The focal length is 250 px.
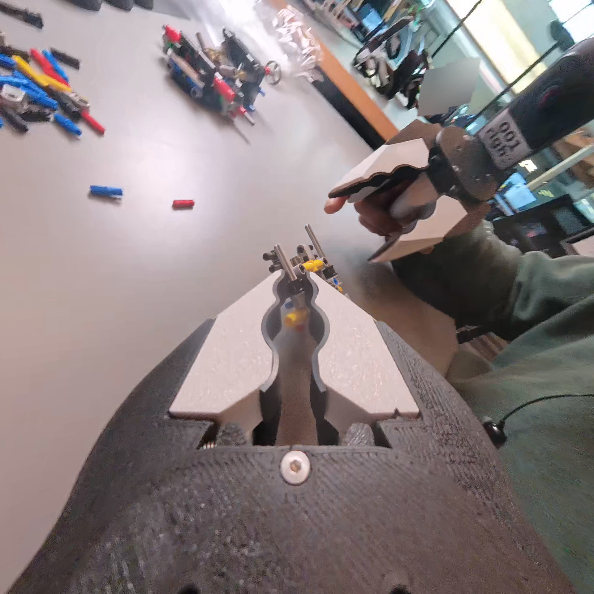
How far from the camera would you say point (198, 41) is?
0.820ft

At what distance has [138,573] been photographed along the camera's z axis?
0.038m

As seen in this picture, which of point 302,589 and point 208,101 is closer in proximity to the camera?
point 302,589

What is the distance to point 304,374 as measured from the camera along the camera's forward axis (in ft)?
0.573

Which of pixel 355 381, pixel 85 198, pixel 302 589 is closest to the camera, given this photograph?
pixel 302 589

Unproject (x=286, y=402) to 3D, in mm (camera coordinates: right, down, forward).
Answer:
(-6, 66, 157)

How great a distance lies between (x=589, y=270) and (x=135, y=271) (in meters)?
0.456

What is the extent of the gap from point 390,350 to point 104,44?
338 mm

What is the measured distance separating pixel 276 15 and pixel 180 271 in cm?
53.7

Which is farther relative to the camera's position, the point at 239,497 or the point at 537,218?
the point at 537,218

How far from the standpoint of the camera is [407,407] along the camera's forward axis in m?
0.066

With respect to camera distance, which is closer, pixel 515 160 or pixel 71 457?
pixel 71 457

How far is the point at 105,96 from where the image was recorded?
0.190 meters

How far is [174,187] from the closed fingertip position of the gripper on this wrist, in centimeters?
11.9

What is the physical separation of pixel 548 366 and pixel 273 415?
271mm

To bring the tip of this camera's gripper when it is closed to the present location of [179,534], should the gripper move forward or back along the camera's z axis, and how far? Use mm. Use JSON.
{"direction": "back", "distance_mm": 111}

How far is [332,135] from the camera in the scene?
1.553ft

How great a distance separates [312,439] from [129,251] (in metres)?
0.157

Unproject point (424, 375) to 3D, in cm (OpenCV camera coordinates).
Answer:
(3.8, 2.3, 7.4)

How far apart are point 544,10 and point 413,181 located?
6.243 metres

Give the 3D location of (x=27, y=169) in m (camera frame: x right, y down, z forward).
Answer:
(-0.144, -0.068, 0.133)

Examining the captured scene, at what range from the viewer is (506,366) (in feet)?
0.894

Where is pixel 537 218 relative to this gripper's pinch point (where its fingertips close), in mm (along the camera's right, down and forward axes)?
(983, -308, 867)

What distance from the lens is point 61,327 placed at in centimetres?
11.0

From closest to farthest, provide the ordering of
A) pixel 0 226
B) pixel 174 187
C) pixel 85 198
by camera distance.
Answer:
pixel 0 226, pixel 85 198, pixel 174 187

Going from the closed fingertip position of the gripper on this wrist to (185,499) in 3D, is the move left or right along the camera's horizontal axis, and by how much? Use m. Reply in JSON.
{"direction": "left", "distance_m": 0.020}

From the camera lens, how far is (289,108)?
0.409 metres
